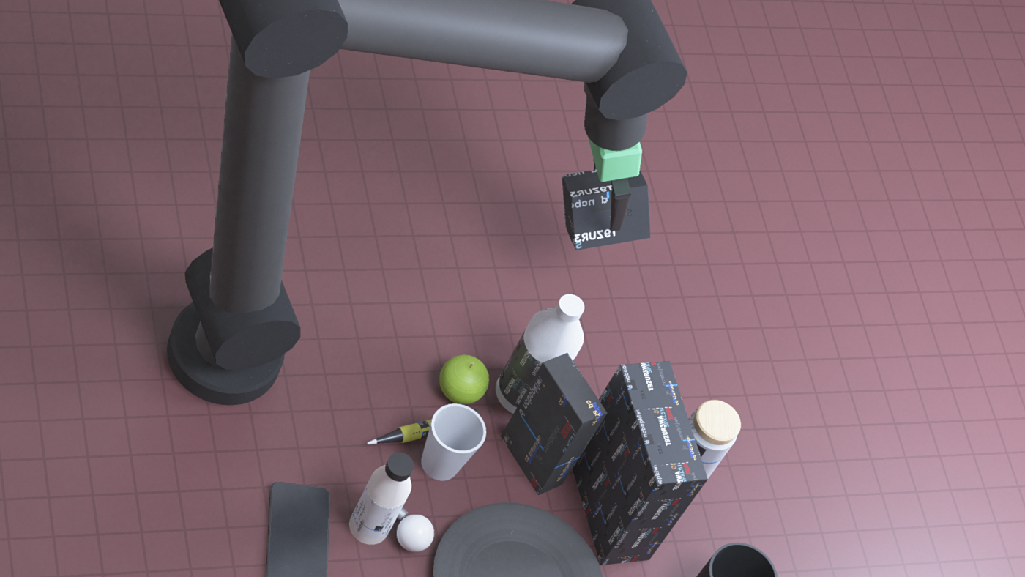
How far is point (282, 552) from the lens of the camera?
279.9 cm

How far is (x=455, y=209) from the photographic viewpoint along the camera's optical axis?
10.316ft

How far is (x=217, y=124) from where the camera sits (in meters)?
3.11

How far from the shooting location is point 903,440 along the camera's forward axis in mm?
3149

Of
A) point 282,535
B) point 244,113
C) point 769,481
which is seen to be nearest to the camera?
point 244,113

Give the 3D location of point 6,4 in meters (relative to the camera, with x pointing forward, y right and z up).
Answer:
(3.118, -0.637, 0.359)

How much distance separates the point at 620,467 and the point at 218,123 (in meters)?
0.70

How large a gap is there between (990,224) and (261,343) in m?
1.12

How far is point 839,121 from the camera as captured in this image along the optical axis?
341.9 cm

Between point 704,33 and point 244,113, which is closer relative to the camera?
point 244,113

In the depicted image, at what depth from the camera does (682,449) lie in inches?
109.92

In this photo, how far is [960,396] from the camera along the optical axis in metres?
3.21

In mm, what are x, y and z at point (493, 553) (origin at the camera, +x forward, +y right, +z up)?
(2881, -22, -309)

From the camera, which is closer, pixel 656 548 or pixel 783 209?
pixel 656 548

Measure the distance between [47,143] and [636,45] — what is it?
2.643 feet

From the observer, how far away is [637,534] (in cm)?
286.5

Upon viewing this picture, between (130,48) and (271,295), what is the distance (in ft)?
1.74
